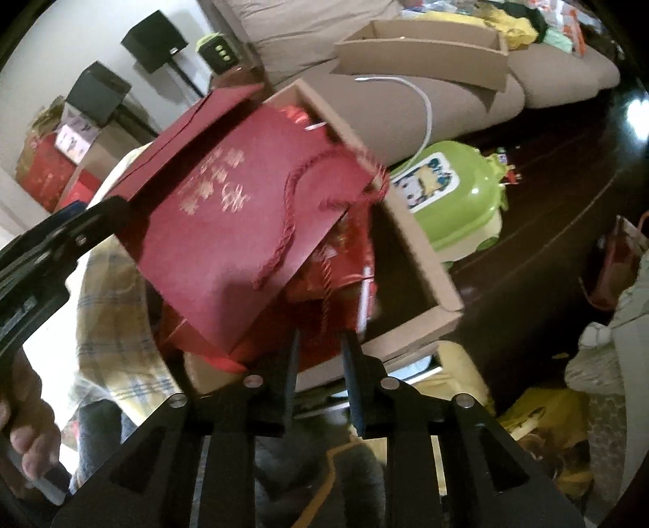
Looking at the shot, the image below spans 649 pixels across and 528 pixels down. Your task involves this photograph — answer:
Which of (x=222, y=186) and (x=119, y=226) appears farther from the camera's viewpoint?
(x=222, y=186)

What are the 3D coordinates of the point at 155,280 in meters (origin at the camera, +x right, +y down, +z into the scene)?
(-0.090, 0.006, 0.118)

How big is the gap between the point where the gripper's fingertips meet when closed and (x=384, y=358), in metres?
0.04

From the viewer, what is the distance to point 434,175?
1.284 feet

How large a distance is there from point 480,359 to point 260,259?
60.2 cm

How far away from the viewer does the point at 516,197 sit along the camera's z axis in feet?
1.92

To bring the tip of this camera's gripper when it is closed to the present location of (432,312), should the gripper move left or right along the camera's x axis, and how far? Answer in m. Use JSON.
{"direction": "right", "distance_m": 0.063}

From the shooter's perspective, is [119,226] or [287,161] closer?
[119,226]

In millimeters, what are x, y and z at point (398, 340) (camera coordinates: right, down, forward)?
(45, 41, 133)

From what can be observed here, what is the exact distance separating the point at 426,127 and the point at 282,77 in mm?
466

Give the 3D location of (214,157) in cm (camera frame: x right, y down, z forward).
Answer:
(-6.5, -7.0, 13.6)

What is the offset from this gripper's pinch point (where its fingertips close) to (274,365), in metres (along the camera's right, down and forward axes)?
(-0.018, 0.000, -0.040)

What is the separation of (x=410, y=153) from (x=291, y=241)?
0.41m

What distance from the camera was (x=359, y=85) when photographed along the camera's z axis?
0.42 meters

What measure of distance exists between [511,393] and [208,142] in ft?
2.39

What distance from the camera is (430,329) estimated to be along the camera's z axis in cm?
12.6

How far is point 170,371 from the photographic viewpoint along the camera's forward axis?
0.636 feet

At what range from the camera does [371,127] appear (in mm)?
388

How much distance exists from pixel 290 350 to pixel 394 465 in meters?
0.06

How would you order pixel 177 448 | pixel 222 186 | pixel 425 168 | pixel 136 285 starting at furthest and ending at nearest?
pixel 425 168
pixel 136 285
pixel 222 186
pixel 177 448

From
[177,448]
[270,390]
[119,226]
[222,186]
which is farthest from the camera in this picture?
[222,186]

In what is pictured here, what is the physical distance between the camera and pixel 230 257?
4.98 inches

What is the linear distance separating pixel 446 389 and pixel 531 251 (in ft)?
1.54

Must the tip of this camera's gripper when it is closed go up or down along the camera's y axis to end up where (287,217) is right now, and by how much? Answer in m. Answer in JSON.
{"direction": "up", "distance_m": 0.065}

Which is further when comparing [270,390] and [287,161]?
[287,161]

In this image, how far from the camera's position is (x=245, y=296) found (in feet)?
0.41

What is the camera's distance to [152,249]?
0.12m
